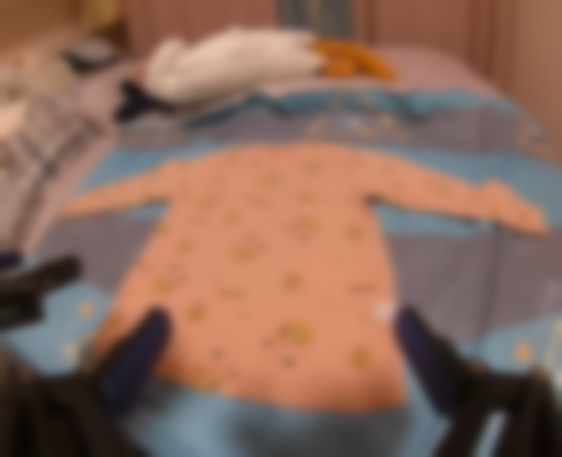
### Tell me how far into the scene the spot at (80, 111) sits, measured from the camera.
28.5 inches.

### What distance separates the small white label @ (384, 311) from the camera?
10.1 inches.

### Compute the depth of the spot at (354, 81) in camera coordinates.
22.8 inches.

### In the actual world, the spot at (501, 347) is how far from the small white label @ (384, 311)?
6.0 inches.

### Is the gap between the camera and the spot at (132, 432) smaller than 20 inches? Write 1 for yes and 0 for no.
1

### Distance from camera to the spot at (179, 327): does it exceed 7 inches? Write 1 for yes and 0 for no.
1

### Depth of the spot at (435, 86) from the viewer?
22.5 inches.

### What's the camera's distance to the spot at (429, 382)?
2.9 inches.

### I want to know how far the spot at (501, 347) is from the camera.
7.6 inches.

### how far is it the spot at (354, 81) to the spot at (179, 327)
25.3 inches.

